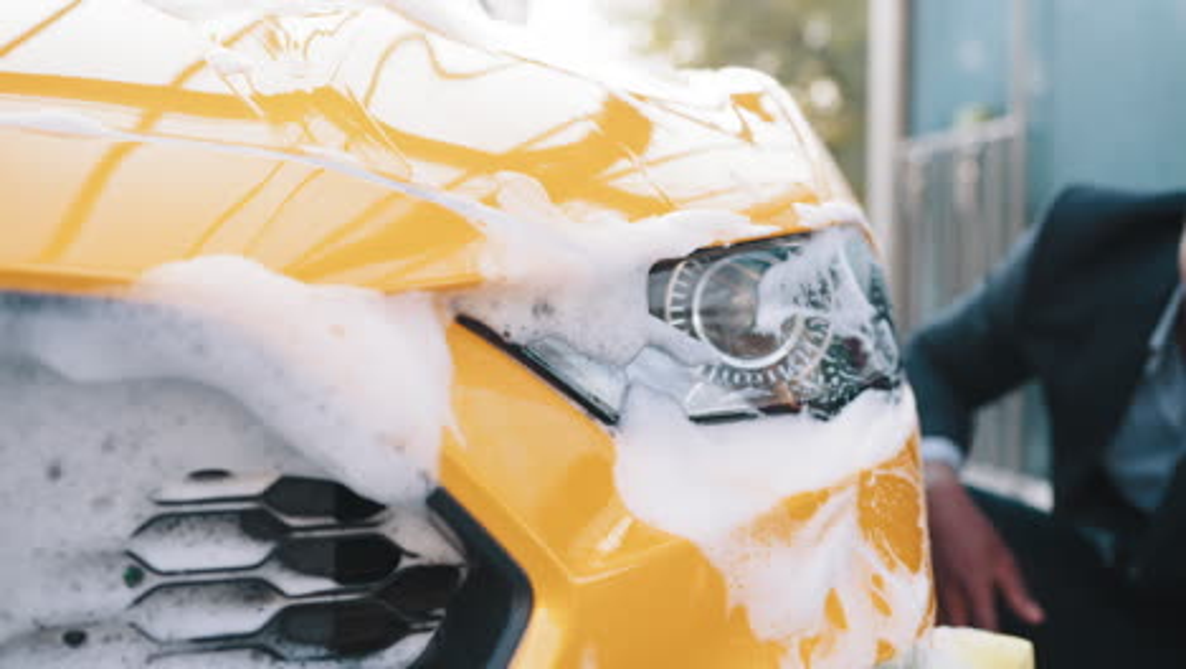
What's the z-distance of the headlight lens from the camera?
1.87m

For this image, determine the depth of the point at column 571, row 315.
1.78m

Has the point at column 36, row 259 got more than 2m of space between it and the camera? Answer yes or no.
no

